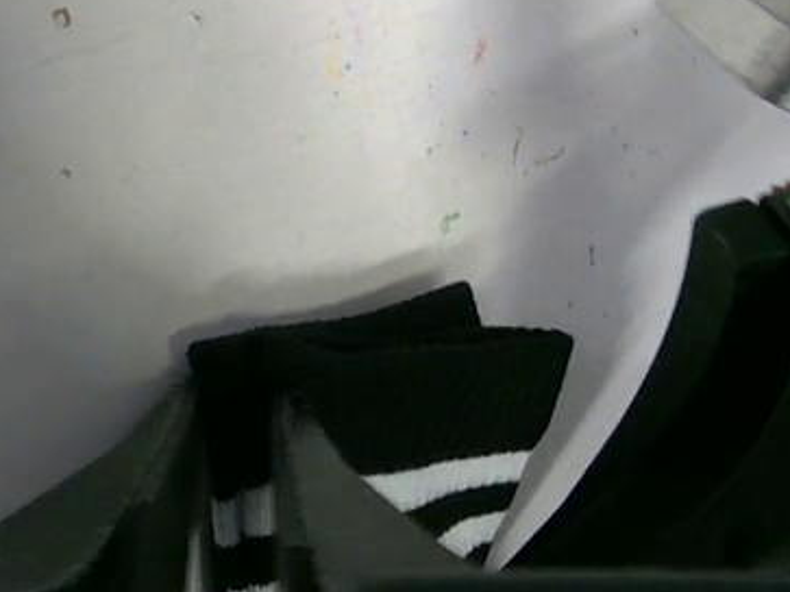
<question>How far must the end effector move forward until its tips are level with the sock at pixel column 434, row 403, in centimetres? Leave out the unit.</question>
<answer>2</answer>
